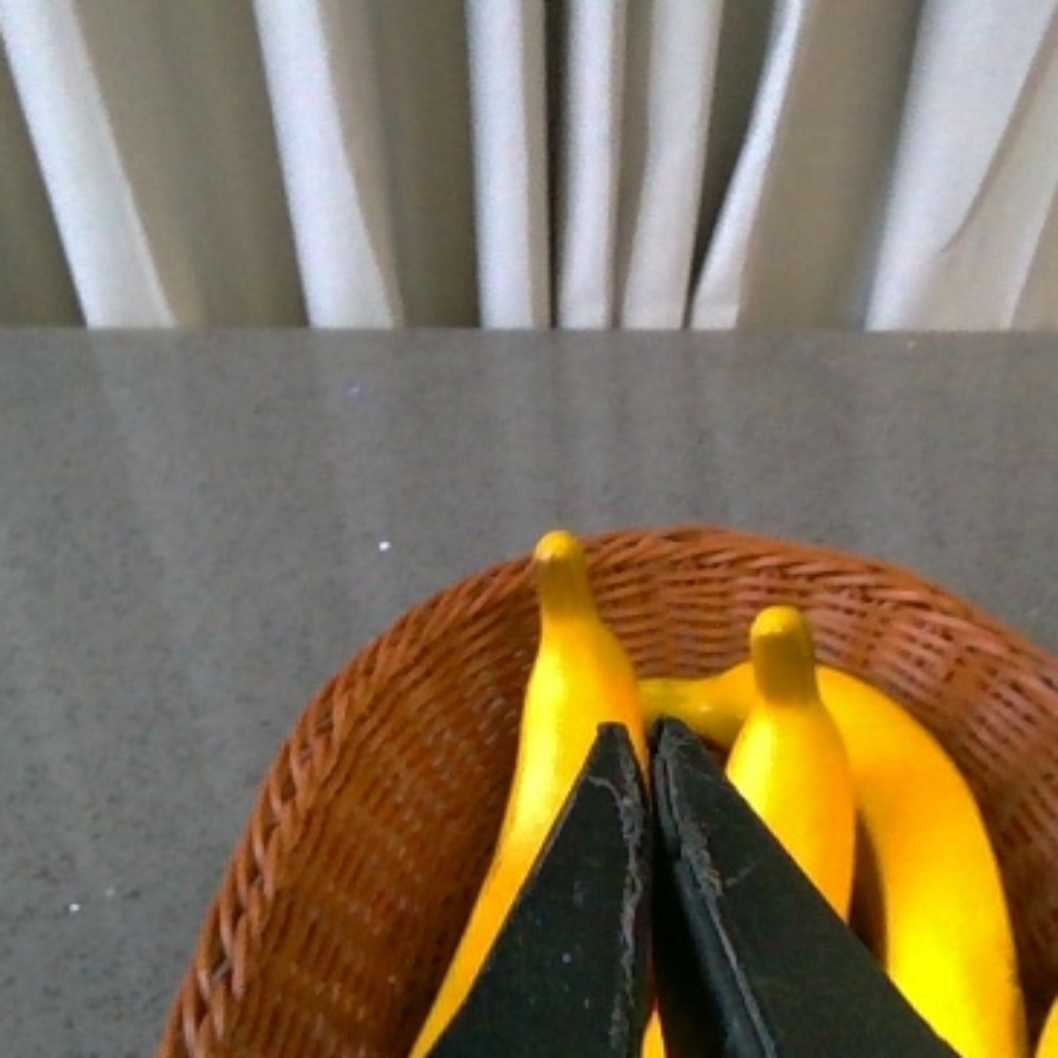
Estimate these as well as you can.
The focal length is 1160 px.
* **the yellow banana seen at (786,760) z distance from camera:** 27.5 cm
